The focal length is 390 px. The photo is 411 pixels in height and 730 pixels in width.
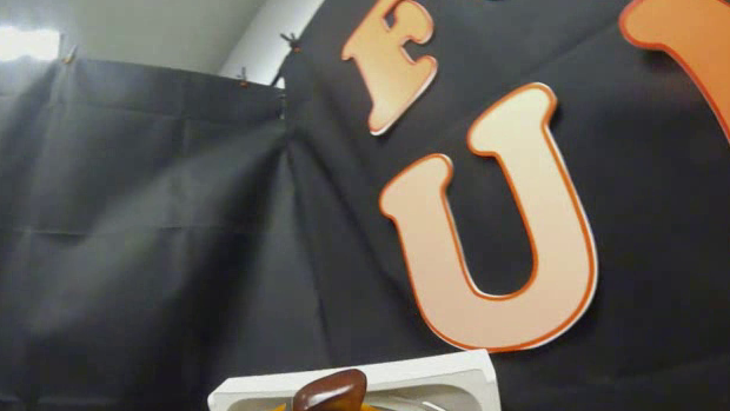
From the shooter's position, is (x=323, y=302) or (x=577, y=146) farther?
(x=323, y=302)

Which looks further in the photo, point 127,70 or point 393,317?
point 127,70

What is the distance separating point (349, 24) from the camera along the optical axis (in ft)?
2.517

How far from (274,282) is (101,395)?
0.469m

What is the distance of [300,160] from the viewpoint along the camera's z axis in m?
0.902

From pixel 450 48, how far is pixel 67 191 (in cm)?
81.7

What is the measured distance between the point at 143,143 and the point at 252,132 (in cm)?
30.7

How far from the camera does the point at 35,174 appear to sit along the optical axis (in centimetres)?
60.0

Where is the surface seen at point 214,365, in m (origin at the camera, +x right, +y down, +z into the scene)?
(-0.314, 0.387, 0.690)

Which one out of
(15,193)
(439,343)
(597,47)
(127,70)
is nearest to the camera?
(597,47)

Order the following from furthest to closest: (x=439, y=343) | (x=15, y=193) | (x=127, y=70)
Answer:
(x=127, y=70), (x=15, y=193), (x=439, y=343)

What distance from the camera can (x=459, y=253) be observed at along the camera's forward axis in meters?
0.468

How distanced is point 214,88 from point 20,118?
0.568m

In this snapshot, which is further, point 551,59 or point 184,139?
point 184,139

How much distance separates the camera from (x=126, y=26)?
134.8cm

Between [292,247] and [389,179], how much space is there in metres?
0.331

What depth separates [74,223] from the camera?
0.626 meters

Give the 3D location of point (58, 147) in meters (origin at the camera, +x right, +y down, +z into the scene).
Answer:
(-0.703, -0.172, 0.655)

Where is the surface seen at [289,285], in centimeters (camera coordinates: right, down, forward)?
(-15.9, 19.3, 77.1)

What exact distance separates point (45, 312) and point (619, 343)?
913 mm

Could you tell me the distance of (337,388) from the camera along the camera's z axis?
4.46 inches

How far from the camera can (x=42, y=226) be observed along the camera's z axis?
0.576 meters

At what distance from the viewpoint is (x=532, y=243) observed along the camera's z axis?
381 mm
